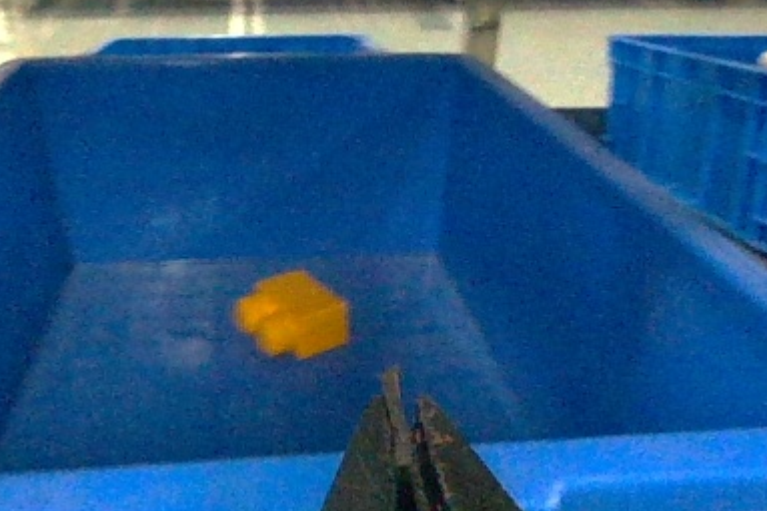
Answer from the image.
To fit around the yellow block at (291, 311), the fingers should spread 82 mm.
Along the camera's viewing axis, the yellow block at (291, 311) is 553 mm out.
